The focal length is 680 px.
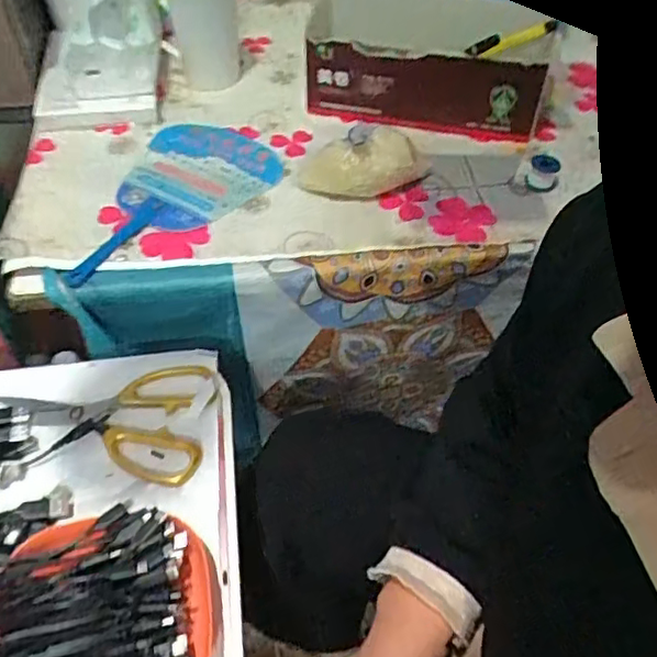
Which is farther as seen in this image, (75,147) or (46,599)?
(75,147)

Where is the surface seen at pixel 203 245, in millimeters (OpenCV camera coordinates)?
(-119, -79, 647)

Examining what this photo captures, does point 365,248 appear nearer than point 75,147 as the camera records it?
Yes

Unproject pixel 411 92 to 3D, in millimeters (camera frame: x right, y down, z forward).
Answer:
(87, -248, 711)

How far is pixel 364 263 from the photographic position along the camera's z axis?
2.085 feet

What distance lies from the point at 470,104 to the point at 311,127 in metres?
0.18

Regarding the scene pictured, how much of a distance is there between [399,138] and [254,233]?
170 millimetres

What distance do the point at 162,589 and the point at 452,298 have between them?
0.40 meters

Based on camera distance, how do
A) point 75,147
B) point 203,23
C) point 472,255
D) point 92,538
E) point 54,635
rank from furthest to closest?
point 203,23 > point 75,147 > point 472,255 > point 92,538 > point 54,635

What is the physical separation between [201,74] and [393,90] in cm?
28.9

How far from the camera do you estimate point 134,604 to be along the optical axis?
41.5 centimetres

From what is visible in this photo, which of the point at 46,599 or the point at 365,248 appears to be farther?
the point at 365,248

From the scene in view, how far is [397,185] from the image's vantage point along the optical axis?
0.68 meters

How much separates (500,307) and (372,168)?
0.20m

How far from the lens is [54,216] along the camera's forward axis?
662mm

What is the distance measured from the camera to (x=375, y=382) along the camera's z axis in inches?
30.90

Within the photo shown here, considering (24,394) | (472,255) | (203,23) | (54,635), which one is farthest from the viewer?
(203,23)

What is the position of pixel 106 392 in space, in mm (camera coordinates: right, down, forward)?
(-185, 53, 562)

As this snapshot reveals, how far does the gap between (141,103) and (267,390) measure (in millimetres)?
354

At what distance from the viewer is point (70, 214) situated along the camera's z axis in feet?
2.20

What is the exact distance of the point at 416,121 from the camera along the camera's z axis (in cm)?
72.4

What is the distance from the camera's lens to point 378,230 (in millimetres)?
660

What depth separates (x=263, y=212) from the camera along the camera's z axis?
674mm
